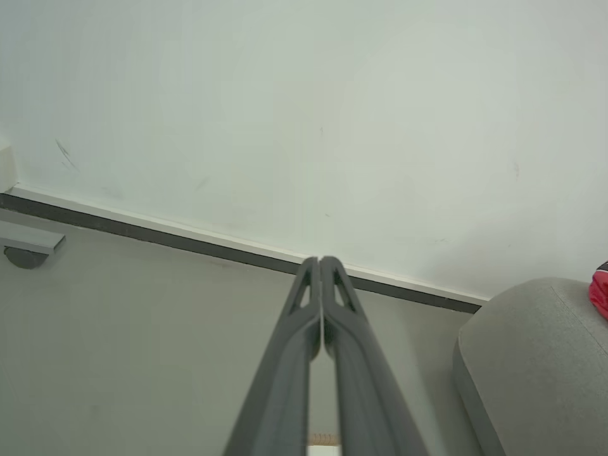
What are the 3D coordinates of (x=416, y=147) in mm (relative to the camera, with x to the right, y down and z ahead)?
(225, -160, 615)

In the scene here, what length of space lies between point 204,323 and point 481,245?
681mm

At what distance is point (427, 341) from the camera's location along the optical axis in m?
0.769

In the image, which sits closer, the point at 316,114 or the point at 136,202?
the point at 316,114

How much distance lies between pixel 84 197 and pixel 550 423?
3.067ft

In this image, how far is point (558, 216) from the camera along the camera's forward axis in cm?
71.0

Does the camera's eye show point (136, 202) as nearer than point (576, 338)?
No

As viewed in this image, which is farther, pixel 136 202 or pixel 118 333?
pixel 136 202

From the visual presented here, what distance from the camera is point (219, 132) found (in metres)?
0.592

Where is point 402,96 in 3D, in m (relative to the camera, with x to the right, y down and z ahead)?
(0.179, -0.239, 0.561)

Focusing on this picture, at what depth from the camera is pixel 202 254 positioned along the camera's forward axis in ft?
2.478

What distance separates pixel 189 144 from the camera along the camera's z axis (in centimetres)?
60.4

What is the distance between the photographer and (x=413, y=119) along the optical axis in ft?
1.915

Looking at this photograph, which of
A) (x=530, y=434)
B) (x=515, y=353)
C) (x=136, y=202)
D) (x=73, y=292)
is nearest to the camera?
(x=530, y=434)

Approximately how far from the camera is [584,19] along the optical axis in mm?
488

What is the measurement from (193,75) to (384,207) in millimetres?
455

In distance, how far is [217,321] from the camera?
0.627 meters

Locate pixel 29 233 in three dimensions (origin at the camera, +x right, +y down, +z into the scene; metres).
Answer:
(-0.494, 0.009, 0.550)

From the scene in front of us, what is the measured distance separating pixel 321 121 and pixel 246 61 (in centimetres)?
16.2

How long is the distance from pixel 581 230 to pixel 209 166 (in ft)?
2.975

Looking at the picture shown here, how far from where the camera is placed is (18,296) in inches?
20.93

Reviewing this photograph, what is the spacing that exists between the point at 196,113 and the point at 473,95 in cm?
51.0

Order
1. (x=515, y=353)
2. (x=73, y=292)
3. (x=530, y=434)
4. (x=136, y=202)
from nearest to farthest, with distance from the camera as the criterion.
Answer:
1. (x=530, y=434)
2. (x=515, y=353)
3. (x=73, y=292)
4. (x=136, y=202)
